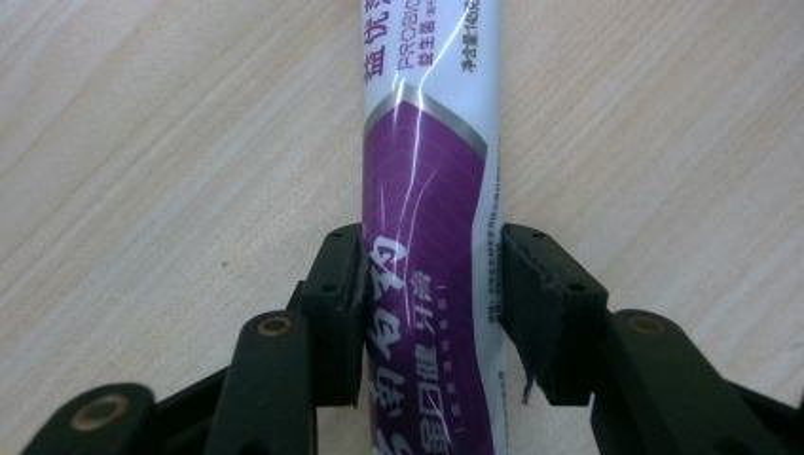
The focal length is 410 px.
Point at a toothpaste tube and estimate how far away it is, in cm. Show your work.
Location: (431, 190)
Edges: (362, 228), (502, 226)
Size in pixels = sqrt((502 - 362)^2 + (228 - 226)^2) = 140 px
True size ≈ 2.9 cm
Depth = focal length * true size / size in pixels = 410 * 2.9 / 140 = 8.5 cm
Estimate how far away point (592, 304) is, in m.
0.07
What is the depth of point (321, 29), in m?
0.12
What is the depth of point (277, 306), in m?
0.11
